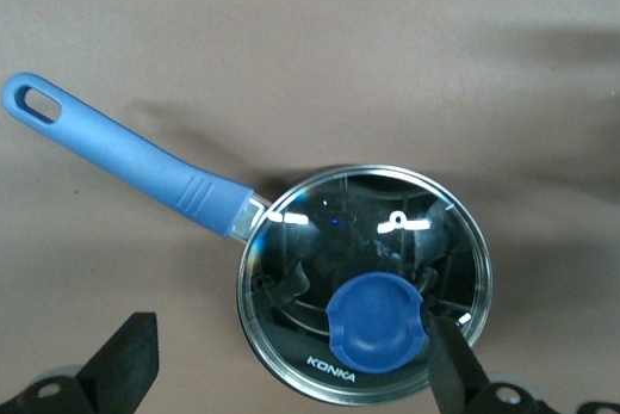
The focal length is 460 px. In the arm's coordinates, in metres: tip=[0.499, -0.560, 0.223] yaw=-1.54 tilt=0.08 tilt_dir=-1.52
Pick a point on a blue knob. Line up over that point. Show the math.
Blue knob: at (377, 323)
Where the gripper would land: (291, 245)
Error right in the picture ≈ 0.049 m
Error up in the picture ≈ -0.039 m
Picture right, in the arm's axes = (cos(yaw), sin(yaw)) = (cos(-1.54), sin(-1.54)) = (0.031, -1.000)
Picture up, in the arm's axes = (-sin(yaw), cos(yaw)) = (1.000, 0.031)
Move = error right · picture right + error up · picture up = 0.049 · (0.031, -1.000) + (-0.039) · (1.000, 0.031) = (-0.037, -0.050) m
Goal = tip + move = (0.499, -0.560) + (-0.037, -0.050) = (0.462, -0.610) m
Distance to move = √((-0.037)² + (-0.050)²) = 0.062 m
Lined up before the move (within 0.02 m)? 0.062 ≥ 0.02, so no
